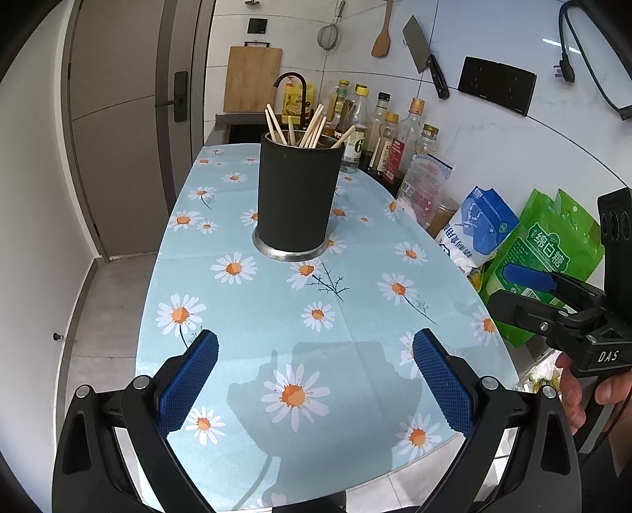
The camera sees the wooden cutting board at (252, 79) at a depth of 906 mm.
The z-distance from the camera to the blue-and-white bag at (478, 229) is 328 mm.
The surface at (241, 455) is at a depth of 155 mm.
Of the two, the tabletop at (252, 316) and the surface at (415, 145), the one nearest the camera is the tabletop at (252, 316).
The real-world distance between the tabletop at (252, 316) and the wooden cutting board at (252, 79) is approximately 1176 mm.
